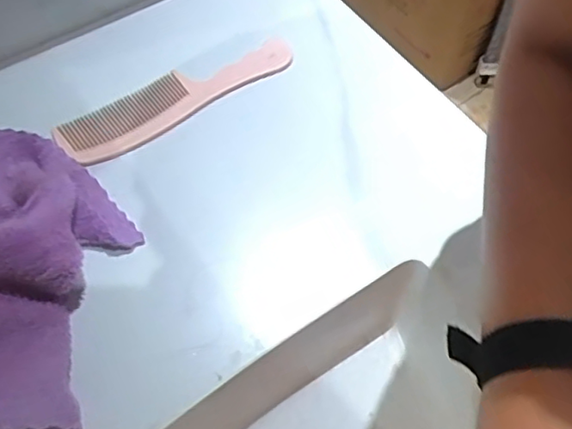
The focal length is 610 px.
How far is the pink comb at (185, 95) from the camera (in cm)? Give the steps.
Edge pixels: (65, 151), (287, 45)
Physical size ~ 20.8 cm
Size in pixels = sqrt((287 - 65)**2 + (151 - 45)**2) = 246 px
Depth = focal length * physical size / size in pixels = 610 * 20.8 / 246 = 51.6 cm
